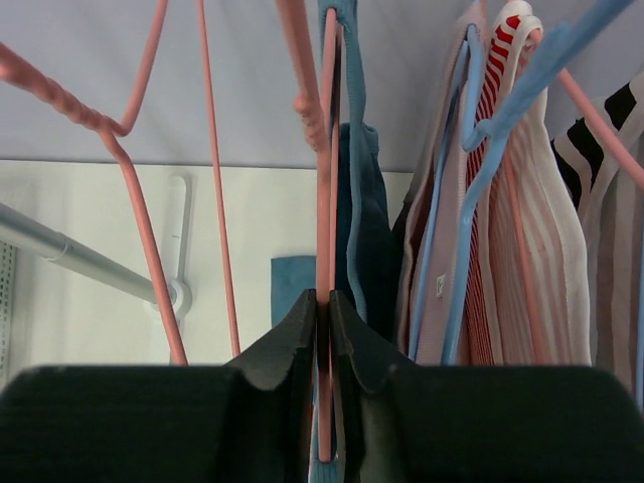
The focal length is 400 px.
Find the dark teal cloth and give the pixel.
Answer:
(367, 222)

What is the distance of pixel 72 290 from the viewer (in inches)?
21.86

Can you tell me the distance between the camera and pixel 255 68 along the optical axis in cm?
40.8

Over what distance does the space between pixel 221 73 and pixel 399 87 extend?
0.627ft

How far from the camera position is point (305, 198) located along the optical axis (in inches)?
23.09

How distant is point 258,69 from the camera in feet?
1.34

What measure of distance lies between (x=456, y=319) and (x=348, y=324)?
0.300ft

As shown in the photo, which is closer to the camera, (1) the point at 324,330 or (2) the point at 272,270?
(1) the point at 324,330

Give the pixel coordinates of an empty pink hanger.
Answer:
(142, 222)

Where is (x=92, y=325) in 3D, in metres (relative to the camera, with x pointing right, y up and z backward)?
(-0.322, -0.110, -0.538)

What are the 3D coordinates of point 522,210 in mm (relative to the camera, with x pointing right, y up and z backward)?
(112, 20, -223)

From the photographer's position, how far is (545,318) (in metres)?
0.20

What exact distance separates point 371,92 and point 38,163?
21.57 inches

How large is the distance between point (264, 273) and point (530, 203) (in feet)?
1.30

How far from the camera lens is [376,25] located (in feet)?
1.14

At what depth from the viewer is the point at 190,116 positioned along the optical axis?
1.616 ft

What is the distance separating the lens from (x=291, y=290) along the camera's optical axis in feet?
1.78

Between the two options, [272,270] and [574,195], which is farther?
[272,270]
